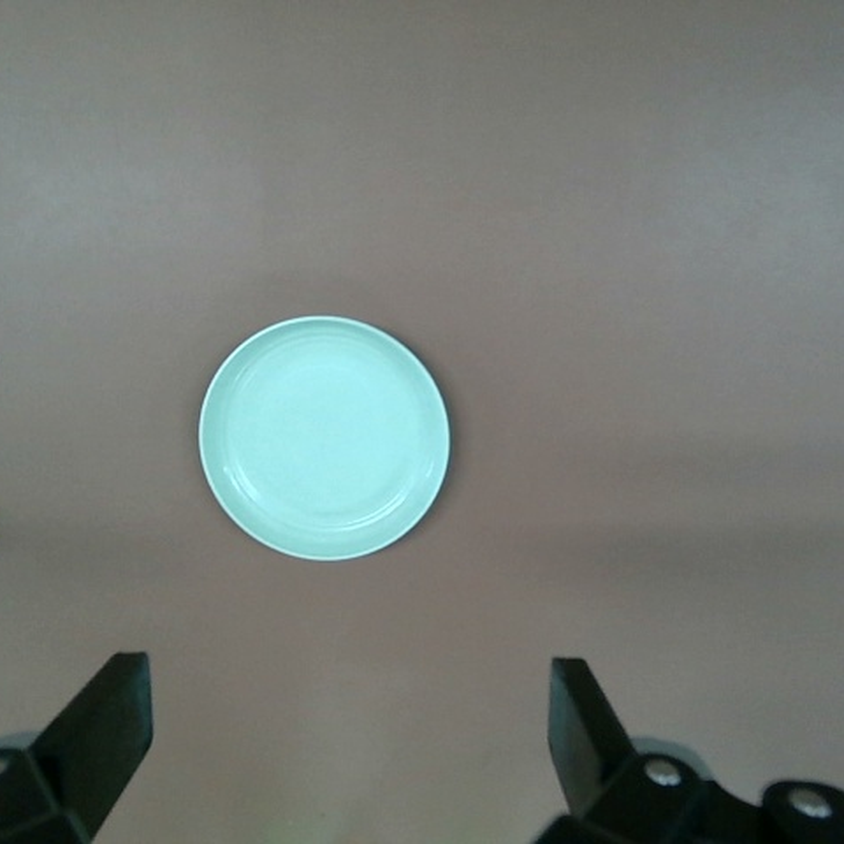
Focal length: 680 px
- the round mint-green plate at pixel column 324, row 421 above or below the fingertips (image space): above
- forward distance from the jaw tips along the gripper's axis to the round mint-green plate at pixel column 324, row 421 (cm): 39.5
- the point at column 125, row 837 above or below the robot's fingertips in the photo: below
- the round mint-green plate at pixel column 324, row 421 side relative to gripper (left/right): left
